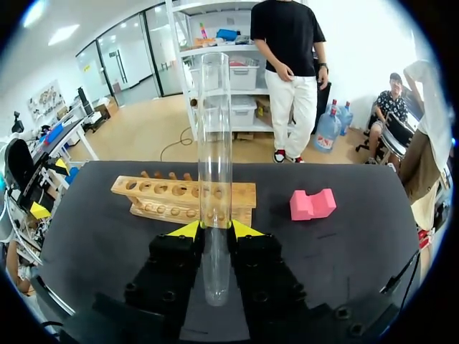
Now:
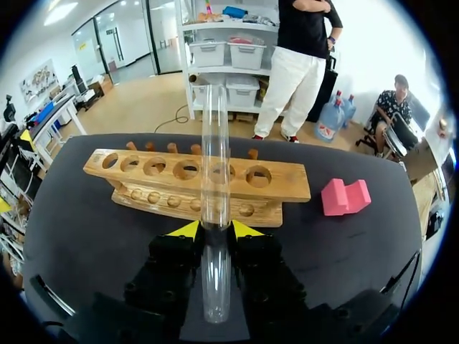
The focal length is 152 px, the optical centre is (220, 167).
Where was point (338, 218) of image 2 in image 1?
[307, 222]
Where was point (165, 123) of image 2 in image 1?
[171, 145]
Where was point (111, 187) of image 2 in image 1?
[130, 202]
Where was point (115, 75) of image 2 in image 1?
[120, 97]
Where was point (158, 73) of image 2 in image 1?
[162, 95]
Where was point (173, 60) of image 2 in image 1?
[175, 82]
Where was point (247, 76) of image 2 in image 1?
[244, 96]
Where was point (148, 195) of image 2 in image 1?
[157, 207]
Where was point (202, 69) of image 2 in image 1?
[202, 93]
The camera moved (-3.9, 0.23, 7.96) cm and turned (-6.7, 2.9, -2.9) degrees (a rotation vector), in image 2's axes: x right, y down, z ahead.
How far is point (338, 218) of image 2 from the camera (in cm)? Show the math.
In image 1: (307, 222)
Lens distortion: too large to triangulate
Depth ≈ 16.7 cm
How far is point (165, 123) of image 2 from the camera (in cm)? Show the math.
In image 1: (171, 145)
Lens distortion: too large to triangulate
Depth ≈ 156.0 cm
